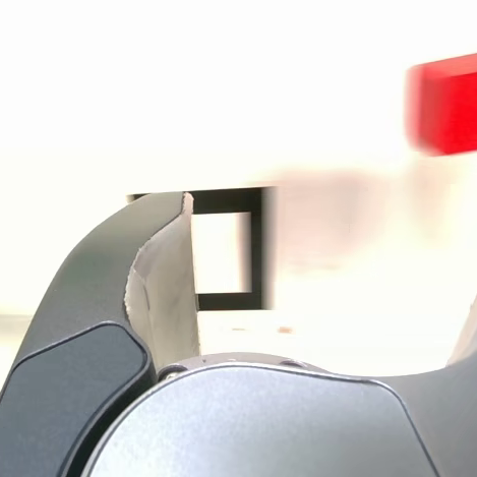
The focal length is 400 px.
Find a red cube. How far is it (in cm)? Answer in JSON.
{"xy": [466, 101], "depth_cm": 18.9}
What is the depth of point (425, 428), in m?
0.051
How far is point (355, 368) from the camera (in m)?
0.342
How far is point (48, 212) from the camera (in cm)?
28.8
